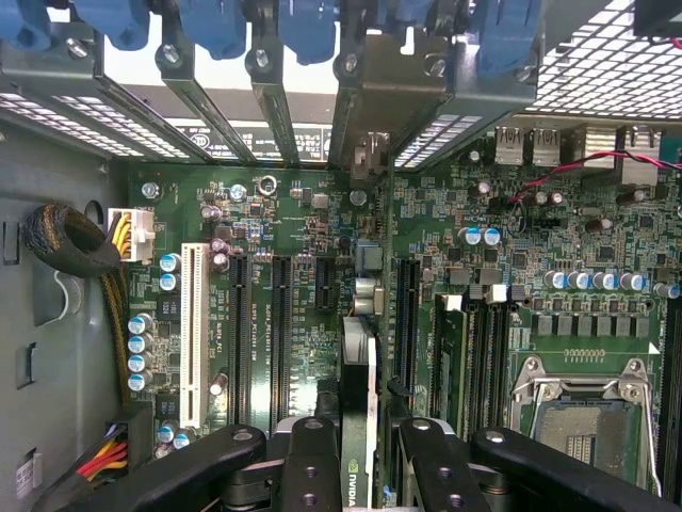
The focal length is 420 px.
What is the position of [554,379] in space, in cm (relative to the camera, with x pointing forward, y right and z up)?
(21.4, 11.1, -6.1)

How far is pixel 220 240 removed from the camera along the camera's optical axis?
0.647 ft

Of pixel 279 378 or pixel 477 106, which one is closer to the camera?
pixel 477 106

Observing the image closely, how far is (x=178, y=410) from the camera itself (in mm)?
203

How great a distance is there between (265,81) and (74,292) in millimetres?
124

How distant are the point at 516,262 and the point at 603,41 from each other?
12.1 centimetres

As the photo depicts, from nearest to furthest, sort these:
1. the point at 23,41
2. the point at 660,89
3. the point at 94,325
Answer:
the point at 23,41 < the point at 660,89 < the point at 94,325

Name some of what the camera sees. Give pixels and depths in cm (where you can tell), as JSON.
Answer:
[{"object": "green motherboard", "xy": [289, 213], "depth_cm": 20.5}, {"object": "gpu", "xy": [360, 373]}, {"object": "CPU socket", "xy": [581, 415], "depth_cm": 21.6}]

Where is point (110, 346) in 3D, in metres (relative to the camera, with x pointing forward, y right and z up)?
(0.198, -0.109, -0.041)

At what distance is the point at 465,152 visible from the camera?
0.201 metres

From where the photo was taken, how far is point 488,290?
0.197 m

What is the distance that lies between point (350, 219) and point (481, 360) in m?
0.097

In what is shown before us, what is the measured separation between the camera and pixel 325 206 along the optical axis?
8.12 inches

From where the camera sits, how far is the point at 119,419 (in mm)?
187

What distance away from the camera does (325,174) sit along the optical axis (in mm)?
206

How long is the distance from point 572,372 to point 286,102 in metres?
0.198

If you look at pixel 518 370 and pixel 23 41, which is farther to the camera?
pixel 518 370

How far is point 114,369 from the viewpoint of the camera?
7.90 inches
